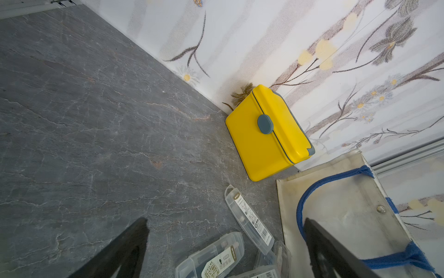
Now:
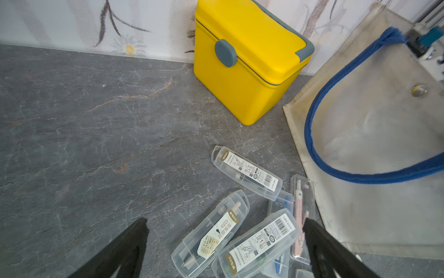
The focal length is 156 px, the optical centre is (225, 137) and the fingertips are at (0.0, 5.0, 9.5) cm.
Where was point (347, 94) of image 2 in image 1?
[333, 193]
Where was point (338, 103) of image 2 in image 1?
[325, 196]
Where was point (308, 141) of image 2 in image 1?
[299, 215]
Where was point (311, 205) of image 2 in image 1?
[286, 275]
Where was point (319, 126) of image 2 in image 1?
[308, 207]
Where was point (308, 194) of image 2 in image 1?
[285, 264]
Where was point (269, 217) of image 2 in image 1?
[260, 268]
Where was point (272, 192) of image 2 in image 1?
[266, 246]
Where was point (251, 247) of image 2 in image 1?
out of view
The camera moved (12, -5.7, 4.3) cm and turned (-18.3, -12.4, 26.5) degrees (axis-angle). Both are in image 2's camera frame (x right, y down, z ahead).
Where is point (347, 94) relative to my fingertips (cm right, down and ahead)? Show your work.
In image 1: (333, 193)
Lens distortion: small
Corrected for the turn = (333, 193) rotated by (18.3, 12.4, -26.5) degrees = (396, 76)
Shift in x = 396 - 347 = 49 px
Pixels from centre = 396 - 225 = 171 px
Depth = (focal length * move right - pixels from centre * move ahead) / shift = (156 * 12 - 171 * 4.3) / 49 = (1872 - 735.3) / 49 = 1136.7 / 49 = 23.2 cm
Right of the camera ≈ 18.1 cm
Down from the camera ≈ -6.0 cm
From the fingertips = (right, down, depth) - fingertips = (18.1, -6.0, 23.2) - (0.0, 5.0, 9.5) = (18.1, -11.0, 13.7) cm
Between the fingers? no
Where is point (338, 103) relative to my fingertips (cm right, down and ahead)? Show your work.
In image 1: (325, 196)
Lens distortion: small
Corrected for the turn = (325, 196) rotated by (18.3, 12.4, -26.5) degrees = (385, 84)
Shift in x = 385 - 338 = 47 px
Pixels from centre = 385 - 225 = 160 px
Depth = (focal length * move right - pixels from centre * move ahead) / shift = (156 * 12 - 160 * 4.3) / 47 = (1872 - 688) / 47 = 1184 / 47 = 25.2 cm
Right of the camera ≈ 18.3 cm
Down from the camera ≈ -5.1 cm
From the fingertips = (right, down, depth) - fingertips = (18.3, -5.1, 25.2) - (0.0, 5.0, 9.5) = (18.3, -10.1, 15.7) cm
Between the fingers? no
